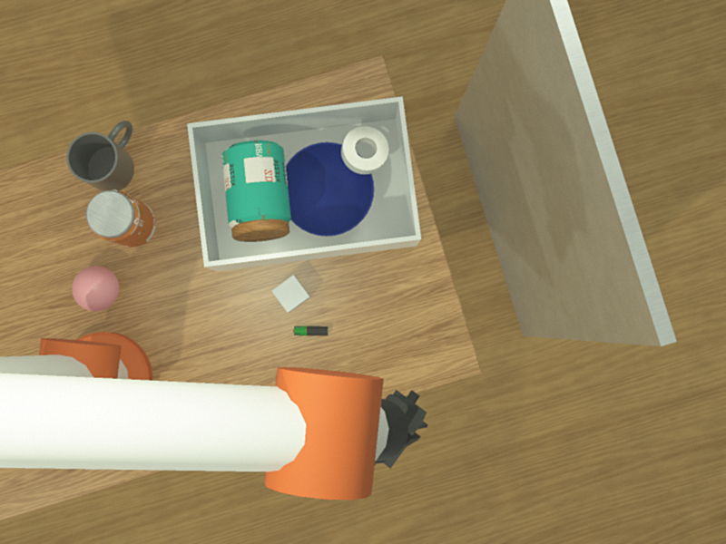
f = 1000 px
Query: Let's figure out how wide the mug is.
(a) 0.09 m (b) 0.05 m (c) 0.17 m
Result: (a)
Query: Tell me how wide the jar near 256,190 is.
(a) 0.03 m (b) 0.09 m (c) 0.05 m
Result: (b)
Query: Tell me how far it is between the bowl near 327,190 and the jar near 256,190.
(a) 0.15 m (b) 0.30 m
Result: (a)
